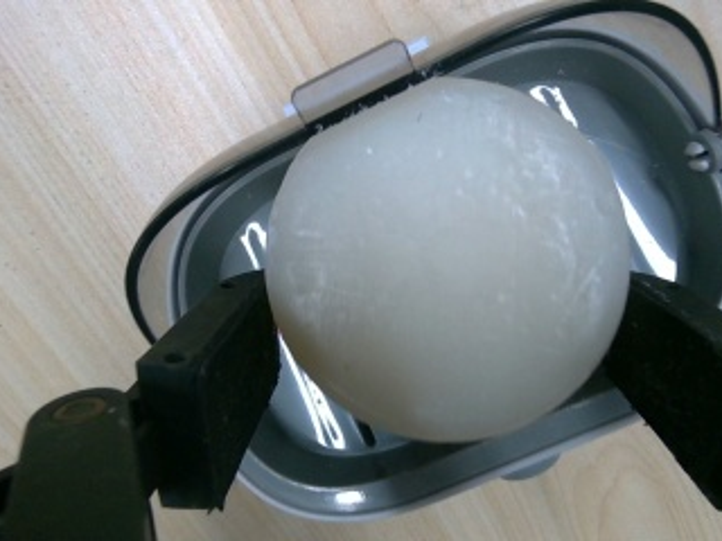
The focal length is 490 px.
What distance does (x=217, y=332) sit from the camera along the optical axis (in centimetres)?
7.6

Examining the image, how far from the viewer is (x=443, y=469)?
110mm

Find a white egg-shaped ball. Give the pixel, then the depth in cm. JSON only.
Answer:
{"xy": [447, 255], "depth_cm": 6.8}

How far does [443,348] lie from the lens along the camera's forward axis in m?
0.070

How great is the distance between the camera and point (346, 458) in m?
0.120

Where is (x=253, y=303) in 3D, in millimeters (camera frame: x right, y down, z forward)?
(-18, 6, 85)

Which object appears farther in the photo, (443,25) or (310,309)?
(443,25)

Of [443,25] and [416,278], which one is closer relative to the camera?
[416,278]

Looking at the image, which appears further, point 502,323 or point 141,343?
point 141,343

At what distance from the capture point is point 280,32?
0.134 m

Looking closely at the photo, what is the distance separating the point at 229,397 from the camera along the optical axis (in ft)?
0.247

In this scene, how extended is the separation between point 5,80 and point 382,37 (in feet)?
0.344

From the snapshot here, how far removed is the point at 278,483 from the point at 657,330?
0.279ft

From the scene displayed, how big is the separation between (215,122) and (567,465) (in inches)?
6.41

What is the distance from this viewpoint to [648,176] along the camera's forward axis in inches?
4.92

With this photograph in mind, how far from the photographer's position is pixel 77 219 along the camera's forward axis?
0.153 meters

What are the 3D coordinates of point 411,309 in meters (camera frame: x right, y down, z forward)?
(0.007, 0.006, 0.069)

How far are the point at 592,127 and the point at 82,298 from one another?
158 millimetres
